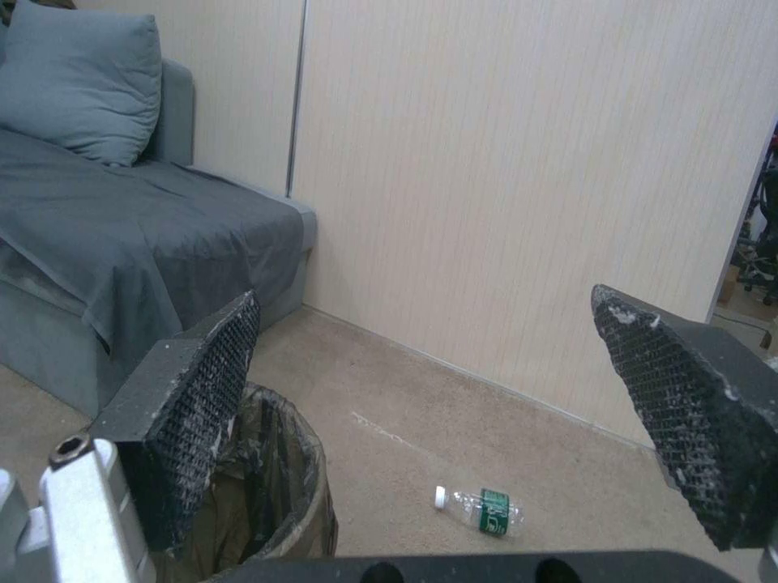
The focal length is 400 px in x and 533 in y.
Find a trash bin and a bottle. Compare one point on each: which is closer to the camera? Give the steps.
Trash bin: pixel (266, 508), depth ≈ 53.0 cm
Bottle: pixel (487, 511), depth ≈ 79.2 cm
Depths: 53.0 < 79.2
Answer: trash bin
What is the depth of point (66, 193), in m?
0.908
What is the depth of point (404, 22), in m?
1.202
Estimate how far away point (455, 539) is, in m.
0.775
